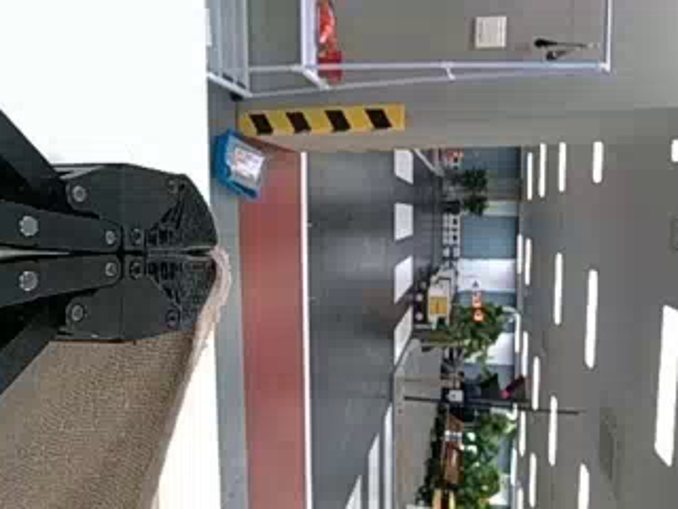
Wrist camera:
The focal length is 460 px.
the spot at (407, 404) depth estimate: 7.45 meters
measured depth of the spot at (492, 459): 11.75 meters
the spot at (583, 200) vs the spot at (482, 117) nearer camera: the spot at (482, 117)
further back: the spot at (261, 230) or the spot at (297, 406): the spot at (297, 406)
distance from camera to the spot at (619, 41): 1.70 meters
line length the spot at (261, 230) to the spot at (482, 117): 1.27 meters
the spot at (407, 404) to the spot at (297, 406) dist: 4.82 meters
